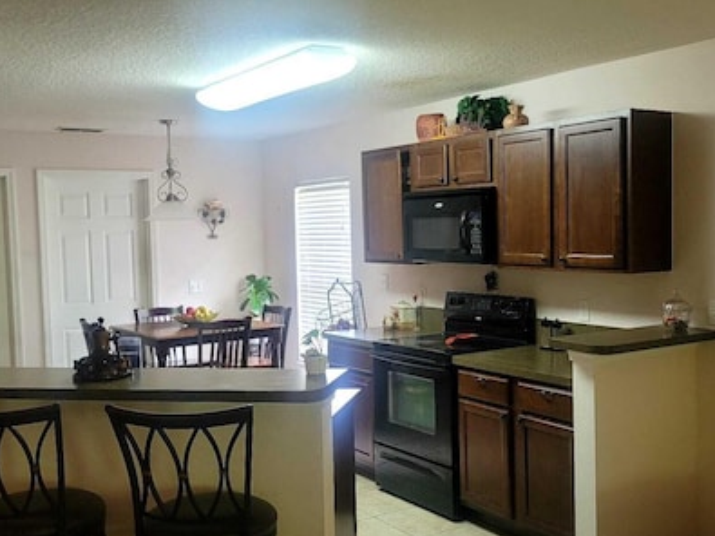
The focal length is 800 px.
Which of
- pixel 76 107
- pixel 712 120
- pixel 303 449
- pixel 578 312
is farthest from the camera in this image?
pixel 76 107

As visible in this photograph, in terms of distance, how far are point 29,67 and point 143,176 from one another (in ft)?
9.58

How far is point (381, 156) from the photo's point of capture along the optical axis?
17.0 feet

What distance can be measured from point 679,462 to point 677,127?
1.57 meters

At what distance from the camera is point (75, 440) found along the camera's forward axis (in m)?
3.00

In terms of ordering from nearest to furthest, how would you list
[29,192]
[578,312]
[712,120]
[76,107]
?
1. [712,120]
2. [578,312]
3. [76,107]
4. [29,192]

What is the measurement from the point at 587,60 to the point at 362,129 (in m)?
2.23

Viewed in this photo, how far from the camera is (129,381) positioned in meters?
2.94

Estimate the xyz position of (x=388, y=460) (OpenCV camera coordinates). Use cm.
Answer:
(18, 114, 475)

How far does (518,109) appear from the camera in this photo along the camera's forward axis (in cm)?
434

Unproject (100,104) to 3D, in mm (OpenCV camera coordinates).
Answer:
(-1626, -1037, 5096)

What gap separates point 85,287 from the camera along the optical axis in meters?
6.69

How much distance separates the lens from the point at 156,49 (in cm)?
357

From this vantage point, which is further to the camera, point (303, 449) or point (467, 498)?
point (467, 498)

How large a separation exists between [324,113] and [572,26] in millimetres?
2565

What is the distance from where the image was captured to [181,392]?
109 inches

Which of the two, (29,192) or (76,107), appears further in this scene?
(29,192)

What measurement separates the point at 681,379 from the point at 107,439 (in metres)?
2.54

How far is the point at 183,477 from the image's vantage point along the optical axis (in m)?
2.56

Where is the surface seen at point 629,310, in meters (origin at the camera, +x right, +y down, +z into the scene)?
(1.39, 0.22, 4.07)

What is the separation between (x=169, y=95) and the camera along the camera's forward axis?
4.80 metres

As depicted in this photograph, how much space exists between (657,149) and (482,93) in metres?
1.40

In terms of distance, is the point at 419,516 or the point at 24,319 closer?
the point at 419,516
